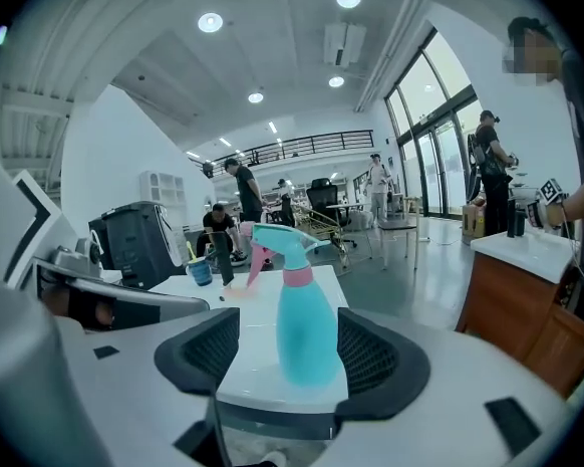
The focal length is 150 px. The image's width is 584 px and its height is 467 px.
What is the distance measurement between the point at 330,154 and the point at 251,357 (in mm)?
6163

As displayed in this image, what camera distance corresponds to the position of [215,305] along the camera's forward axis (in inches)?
13.77

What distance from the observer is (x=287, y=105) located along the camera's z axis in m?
4.422

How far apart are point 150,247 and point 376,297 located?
2.039 m

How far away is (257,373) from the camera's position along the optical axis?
0.158 m

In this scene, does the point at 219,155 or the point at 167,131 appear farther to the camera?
the point at 219,155

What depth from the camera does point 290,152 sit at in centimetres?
554.9

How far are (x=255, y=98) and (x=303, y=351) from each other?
623.5 cm

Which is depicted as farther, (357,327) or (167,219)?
(167,219)

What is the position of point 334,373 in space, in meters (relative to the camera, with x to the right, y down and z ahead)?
(0.052, 0.166, 0.139)

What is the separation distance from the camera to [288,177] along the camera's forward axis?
5698mm

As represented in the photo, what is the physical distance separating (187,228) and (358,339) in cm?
327.1

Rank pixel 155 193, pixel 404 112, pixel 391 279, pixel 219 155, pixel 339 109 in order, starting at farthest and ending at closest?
1. pixel 219 155
2. pixel 339 109
3. pixel 404 112
4. pixel 155 193
5. pixel 391 279

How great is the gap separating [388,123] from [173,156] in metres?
6.382

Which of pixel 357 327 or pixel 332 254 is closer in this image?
pixel 357 327

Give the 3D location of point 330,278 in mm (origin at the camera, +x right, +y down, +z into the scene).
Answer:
(110, 129, 416)

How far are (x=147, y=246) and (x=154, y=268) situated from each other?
0.224 metres

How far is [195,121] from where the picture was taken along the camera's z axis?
4.328 m

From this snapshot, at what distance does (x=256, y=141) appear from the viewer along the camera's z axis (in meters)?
5.434

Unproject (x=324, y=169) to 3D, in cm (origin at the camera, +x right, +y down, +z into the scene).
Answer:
(125.5, -245.8, 549.7)

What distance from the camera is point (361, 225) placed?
9.819 ft

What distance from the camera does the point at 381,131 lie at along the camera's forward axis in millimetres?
4373

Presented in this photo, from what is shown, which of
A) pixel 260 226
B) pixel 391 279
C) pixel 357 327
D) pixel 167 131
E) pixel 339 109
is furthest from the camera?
pixel 339 109
